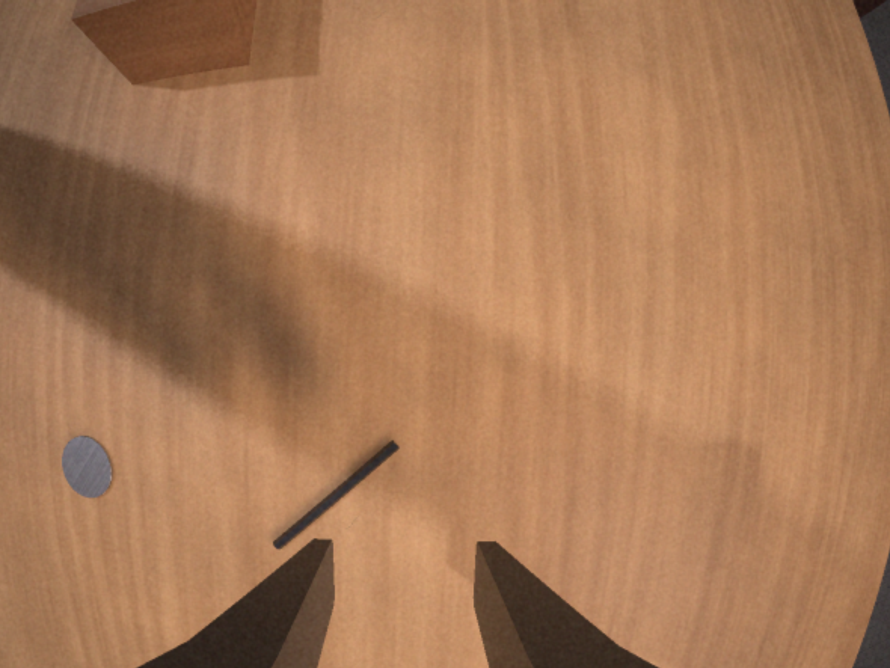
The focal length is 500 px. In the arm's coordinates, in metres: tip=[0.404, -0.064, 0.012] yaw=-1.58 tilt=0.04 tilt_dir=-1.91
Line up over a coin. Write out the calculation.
Coin: at (86, 466)
Where the gripper would land: (398, 495)
Gap right in the image ≈ -0.126 m
Gap up in the image ≈ 0.004 m
Image right, in the arm's axes = (cos(yaw), sin(yaw)) = (cos(-1.58), sin(-1.58)) = (-0.009, -1.000)
Image up, in the arm's axes = (-sin(yaw), cos(yaw)) = (1.000, -0.009)
Move = gap right · image right + gap up · image up = -0.126 · (-0.009, -1.000) + 0.004 · (1.000, -0.009) = (0.005, 0.126) m
Goal = tip + move = (0.404, -0.064) + (0.005, 0.126) = (0.409, 0.062) m
Length of the move = √(0.005² + 0.126²) = 0.126 m
Lined up already (within 0.02 m)? 0.126 ≥ 0.02, so no
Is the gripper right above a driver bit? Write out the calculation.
Driver bit: at (337, 495)
Where the gripper would land: (398, 495)
Gap right in the image ≈ -0.022 m
Gap up in the image ≈ 0.000 m
Image right, in the arm's axes = (cos(yaw), sin(yaw)) = (cos(-1.58), sin(-1.58)) = (-0.009, -1.000)
Image up, in the arm's axes = (-sin(yaw), cos(yaw)) = (1.000, -0.009)
Move = gap right · image right + gap up · image up = -0.022 · (-0.009, -1.000) + 0.000 · (1.000, -0.009) = (0.000, 0.022) m
Goal = tip + move = (0.404, -0.064) + (0.000, 0.022) = (0.404, -0.042) m
Length of the move = √(0.000² + 0.022²) = 0.022 m
Lined up (within 0.02 m)? 0.022 ≥ 0.02, so no
